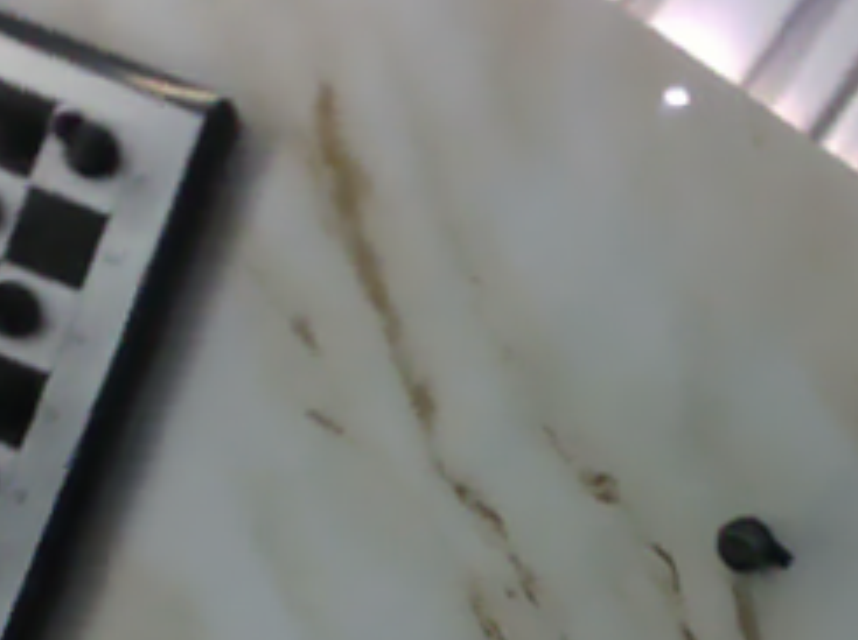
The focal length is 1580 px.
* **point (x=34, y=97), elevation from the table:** 1.7 centimeters
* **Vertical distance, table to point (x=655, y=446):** 0.0 centimeters
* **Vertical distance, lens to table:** 42.5 centimeters
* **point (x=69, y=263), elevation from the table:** 1.6 centimeters
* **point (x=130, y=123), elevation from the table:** 1.6 centimeters
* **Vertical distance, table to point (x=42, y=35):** 1.6 centimeters
